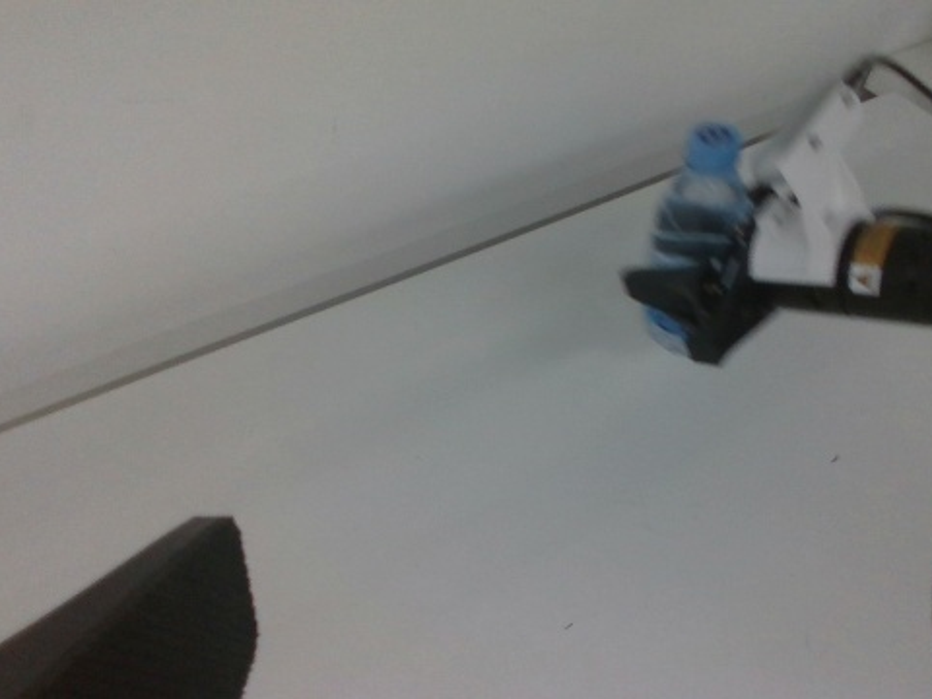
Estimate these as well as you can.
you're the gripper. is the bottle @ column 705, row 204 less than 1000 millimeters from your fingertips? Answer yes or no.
Yes.

